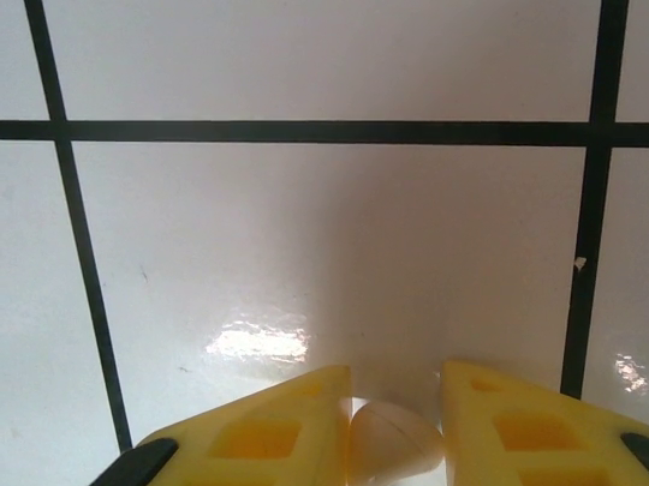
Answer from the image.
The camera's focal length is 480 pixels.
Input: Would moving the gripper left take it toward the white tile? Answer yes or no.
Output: yes
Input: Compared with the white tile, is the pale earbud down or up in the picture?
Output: down
